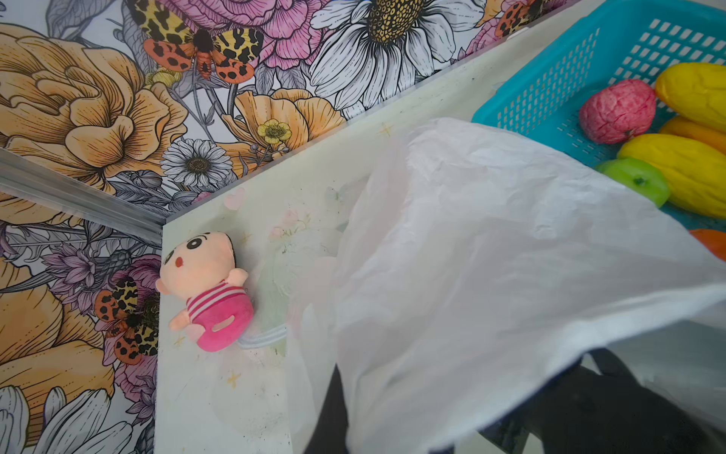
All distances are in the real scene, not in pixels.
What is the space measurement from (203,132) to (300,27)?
0.793 feet

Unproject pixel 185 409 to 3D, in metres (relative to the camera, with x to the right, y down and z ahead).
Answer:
(-0.266, 0.279, 0.399)

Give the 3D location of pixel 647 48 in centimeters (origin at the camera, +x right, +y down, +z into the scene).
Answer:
(37.5, -20.5, 32.5)

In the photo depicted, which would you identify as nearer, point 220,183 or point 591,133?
point 591,133

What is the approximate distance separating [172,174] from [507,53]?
0.678 m

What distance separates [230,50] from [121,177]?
12.67 inches

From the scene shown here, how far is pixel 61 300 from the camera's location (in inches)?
15.62

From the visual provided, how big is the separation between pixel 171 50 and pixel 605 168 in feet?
1.849

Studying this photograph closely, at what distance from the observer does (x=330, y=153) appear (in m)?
0.505

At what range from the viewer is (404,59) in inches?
18.62

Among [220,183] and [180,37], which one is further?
[220,183]

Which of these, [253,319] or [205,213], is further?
[205,213]

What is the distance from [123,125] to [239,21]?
0.247m

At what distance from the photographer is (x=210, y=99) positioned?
16.50 inches

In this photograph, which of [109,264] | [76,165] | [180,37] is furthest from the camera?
[109,264]

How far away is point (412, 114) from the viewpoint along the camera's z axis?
1.578 feet

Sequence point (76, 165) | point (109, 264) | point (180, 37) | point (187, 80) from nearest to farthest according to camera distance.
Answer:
point (180, 37), point (187, 80), point (76, 165), point (109, 264)

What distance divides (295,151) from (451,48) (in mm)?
361

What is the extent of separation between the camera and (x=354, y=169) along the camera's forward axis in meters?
0.472

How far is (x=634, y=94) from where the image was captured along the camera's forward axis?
30.7cm

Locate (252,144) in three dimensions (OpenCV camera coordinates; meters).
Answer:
(-0.208, -0.143, 0.518)

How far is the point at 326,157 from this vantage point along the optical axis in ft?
1.652

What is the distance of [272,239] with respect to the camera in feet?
1.536
